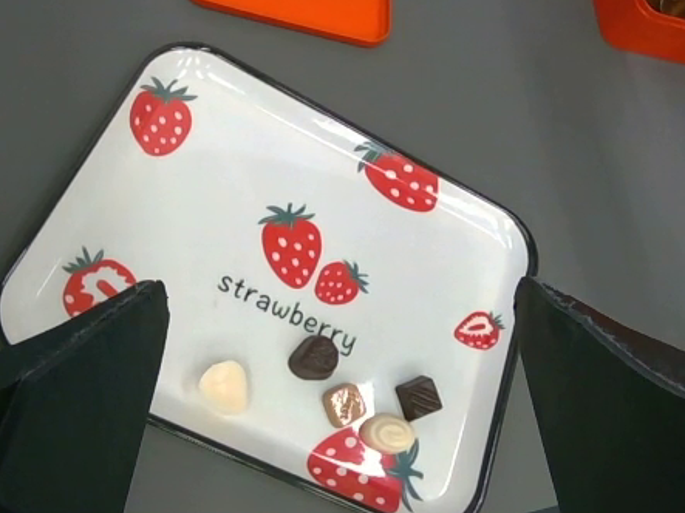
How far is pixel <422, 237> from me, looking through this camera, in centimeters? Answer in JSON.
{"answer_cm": 49.2}

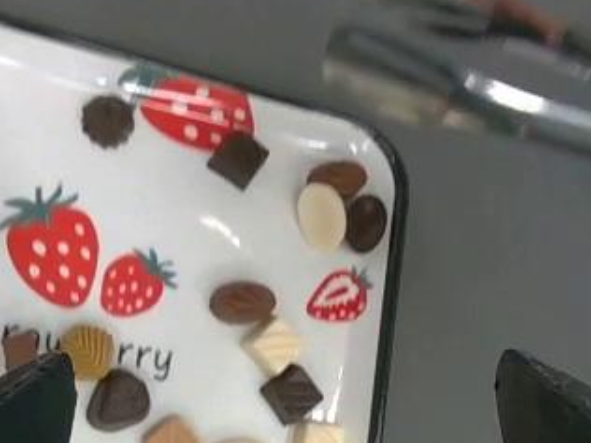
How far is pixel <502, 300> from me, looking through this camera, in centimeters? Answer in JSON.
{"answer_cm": 47.6}

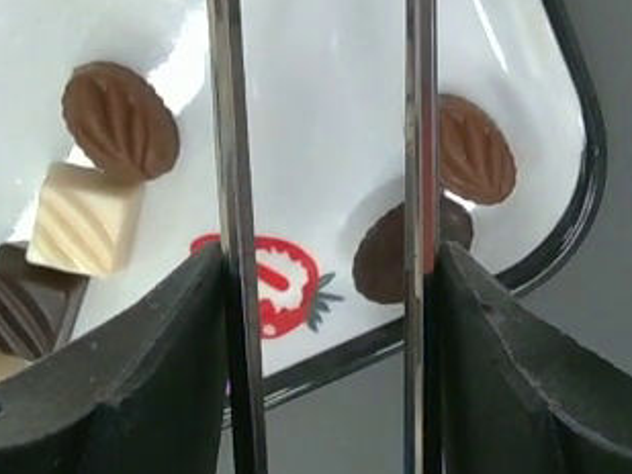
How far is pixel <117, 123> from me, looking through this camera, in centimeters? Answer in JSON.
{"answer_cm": 21.3}

